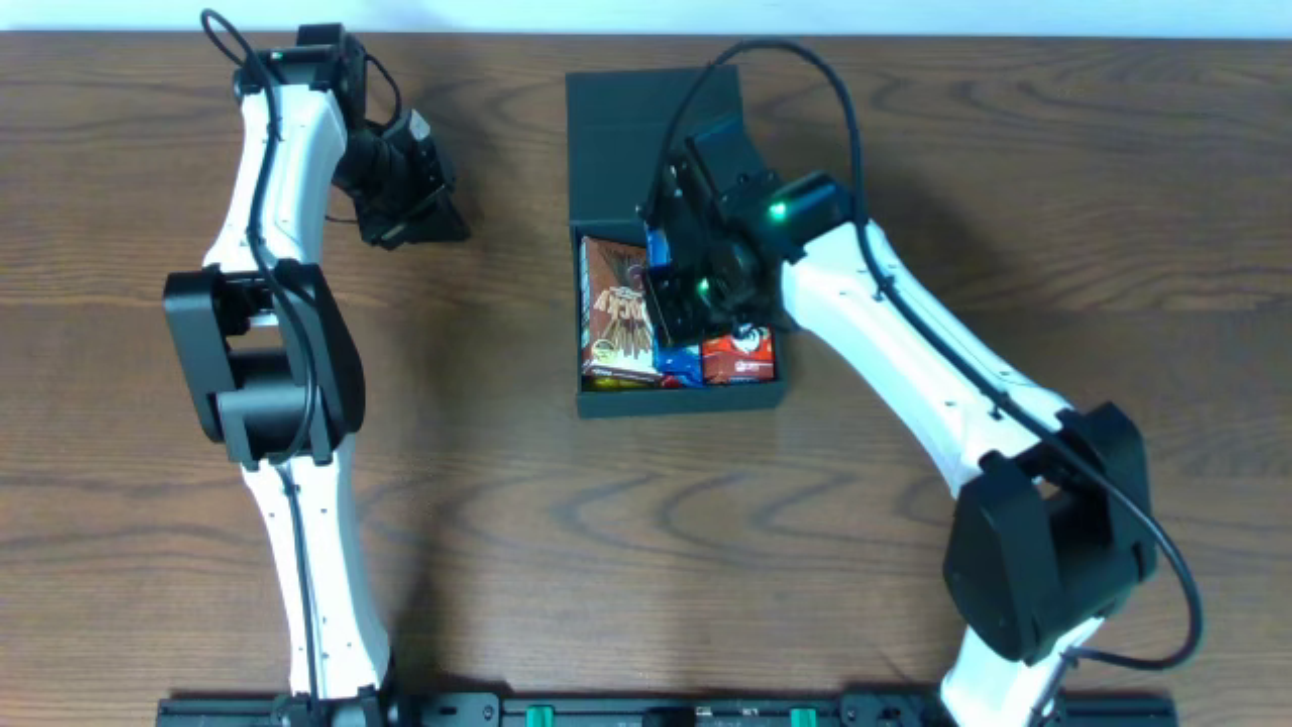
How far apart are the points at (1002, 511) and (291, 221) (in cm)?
45.7
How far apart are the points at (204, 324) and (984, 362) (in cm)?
45.2
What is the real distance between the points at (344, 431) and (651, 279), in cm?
25.9
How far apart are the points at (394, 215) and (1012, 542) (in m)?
0.606
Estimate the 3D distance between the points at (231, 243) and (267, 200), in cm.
4.0
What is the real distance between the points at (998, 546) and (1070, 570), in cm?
6.3
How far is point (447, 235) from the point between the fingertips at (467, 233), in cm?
3.7
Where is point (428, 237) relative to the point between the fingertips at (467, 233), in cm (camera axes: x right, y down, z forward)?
-2.5, 1.2, -5.7
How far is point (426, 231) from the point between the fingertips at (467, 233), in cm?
6.7
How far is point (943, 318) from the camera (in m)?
0.510
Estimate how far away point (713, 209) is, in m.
0.653
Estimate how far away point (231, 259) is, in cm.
57.2
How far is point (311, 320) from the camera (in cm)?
56.1
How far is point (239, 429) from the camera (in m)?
0.592
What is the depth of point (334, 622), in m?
0.650
